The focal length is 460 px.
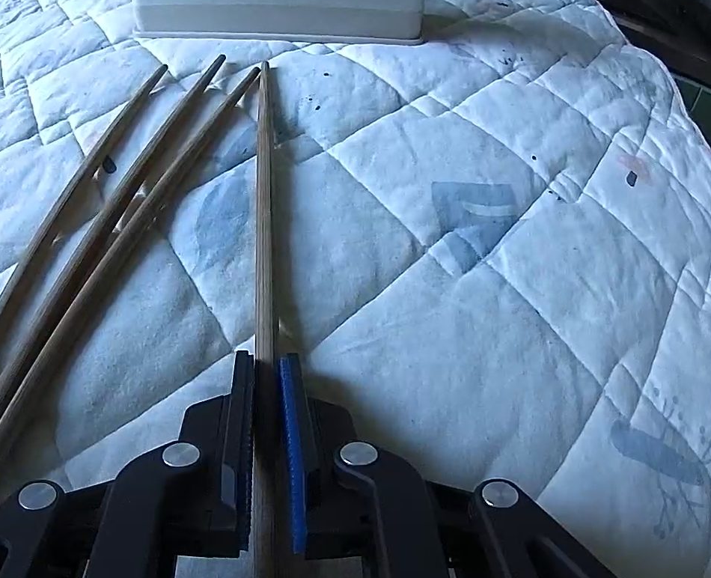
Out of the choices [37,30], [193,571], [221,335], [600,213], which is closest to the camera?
[193,571]

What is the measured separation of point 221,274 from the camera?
147 millimetres

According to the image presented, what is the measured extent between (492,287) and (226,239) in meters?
0.095

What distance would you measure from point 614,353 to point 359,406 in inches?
3.79

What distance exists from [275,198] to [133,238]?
0.180 ft

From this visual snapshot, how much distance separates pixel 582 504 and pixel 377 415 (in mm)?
72

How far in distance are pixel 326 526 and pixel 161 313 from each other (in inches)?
3.61

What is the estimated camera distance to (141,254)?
147mm

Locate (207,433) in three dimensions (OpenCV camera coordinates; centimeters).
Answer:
(-2.9, 3.0, 8.6)

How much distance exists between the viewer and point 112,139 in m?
0.178

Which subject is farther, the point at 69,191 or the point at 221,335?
the point at 69,191

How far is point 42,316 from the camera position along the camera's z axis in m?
0.123

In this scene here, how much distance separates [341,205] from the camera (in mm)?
171

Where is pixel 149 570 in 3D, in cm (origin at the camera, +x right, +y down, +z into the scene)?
(-2.6, 4.0, 5.1)

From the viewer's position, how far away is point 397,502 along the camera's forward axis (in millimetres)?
73

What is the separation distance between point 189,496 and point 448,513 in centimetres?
4.6

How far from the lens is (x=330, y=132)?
0.646 feet

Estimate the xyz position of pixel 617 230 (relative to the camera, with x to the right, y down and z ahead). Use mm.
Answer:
(120, -23, 183)

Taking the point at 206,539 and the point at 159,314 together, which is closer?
the point at 206,539

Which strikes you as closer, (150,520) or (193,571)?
(150,520)

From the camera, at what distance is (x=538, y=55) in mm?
274

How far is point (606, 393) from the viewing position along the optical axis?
0.455 ft

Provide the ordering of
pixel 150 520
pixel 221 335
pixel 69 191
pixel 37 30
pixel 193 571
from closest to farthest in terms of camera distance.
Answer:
pixel 150 520, pixel 193 571, pixel 221 335, pixel 69 191, pixel 37 30
